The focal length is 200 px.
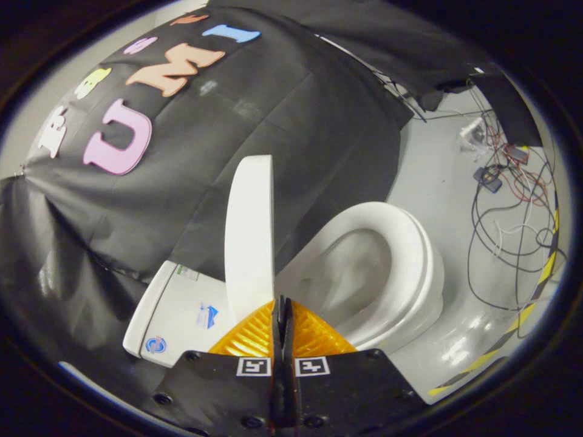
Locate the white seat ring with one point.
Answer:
[409, 255]

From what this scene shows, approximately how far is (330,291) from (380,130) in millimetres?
772

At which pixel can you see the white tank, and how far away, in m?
[169, 315], 0.291 m

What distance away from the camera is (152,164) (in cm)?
52.7

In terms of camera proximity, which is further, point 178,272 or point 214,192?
point 214,192

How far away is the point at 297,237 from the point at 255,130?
1.516 feet

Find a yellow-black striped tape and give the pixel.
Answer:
(524, 312)

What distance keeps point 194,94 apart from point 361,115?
653 mm

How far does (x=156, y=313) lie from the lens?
0.909 ft

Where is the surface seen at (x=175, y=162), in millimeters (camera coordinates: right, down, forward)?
(-378, -214, 550)

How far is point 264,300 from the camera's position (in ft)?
0.425

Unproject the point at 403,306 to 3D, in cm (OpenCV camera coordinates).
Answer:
(12.8, 11.2, 17.8)

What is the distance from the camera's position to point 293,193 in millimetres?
688

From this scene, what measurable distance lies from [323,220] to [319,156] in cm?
27.1

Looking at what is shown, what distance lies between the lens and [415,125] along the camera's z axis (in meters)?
0.851

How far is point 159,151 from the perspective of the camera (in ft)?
1.714

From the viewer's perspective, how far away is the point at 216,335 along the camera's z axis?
0.308 metres

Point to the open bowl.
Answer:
(354,273)

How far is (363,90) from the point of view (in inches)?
26.27

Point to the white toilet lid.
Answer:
(249,237)

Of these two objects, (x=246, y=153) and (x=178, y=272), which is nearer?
(x=178, y=272)

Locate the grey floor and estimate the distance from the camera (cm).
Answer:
(439,164), 61.3 cm

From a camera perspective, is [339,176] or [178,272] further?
[339,176]
